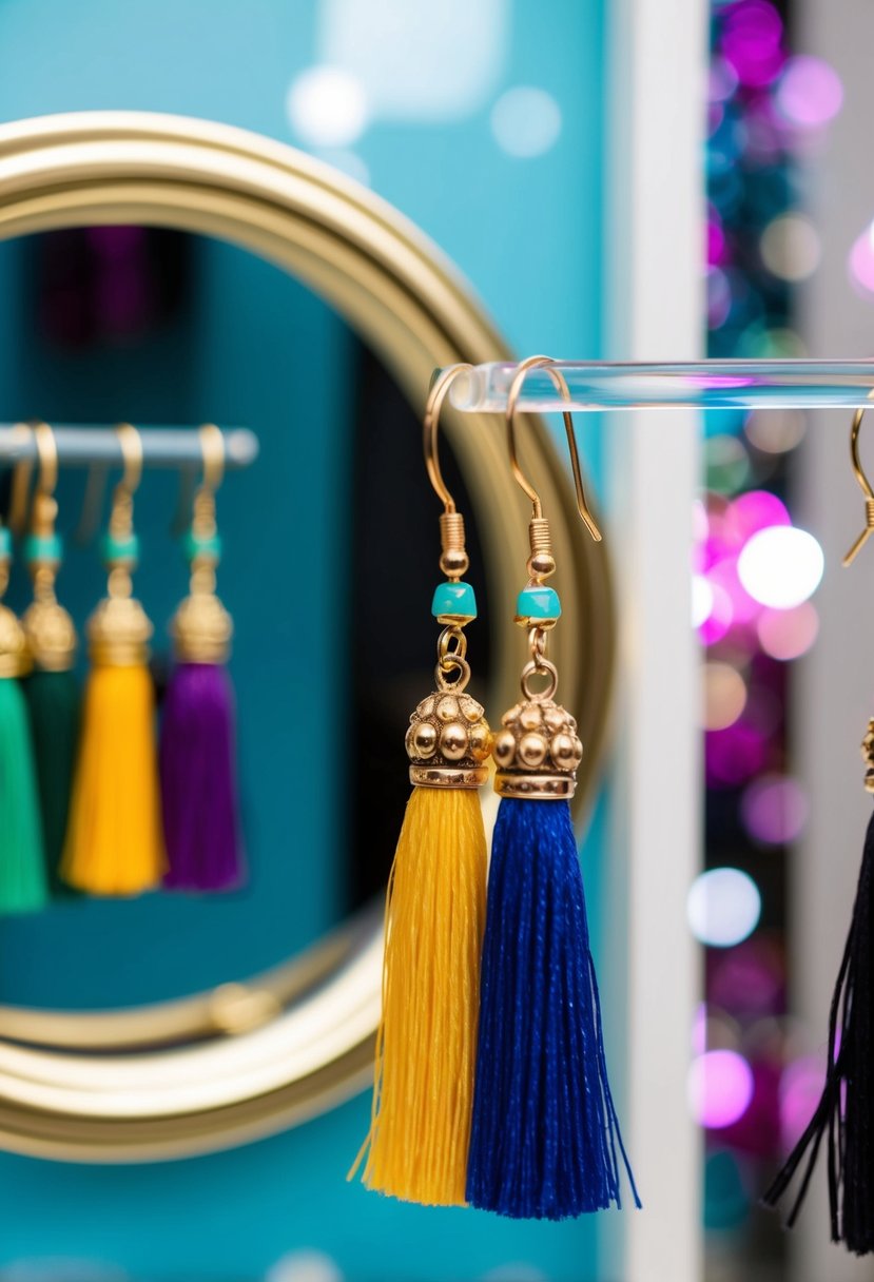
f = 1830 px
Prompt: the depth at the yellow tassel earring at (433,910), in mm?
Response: 184 mm, roughly.

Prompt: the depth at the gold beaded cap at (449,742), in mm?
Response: 182 mm, roughly.

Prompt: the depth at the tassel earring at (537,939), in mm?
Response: 179 mm, roughly.

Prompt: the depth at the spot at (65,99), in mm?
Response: 244 mm, roughly.

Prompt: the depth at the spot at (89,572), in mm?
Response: 250 mm, roughly.

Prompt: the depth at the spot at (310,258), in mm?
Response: 238 mm, roughly.

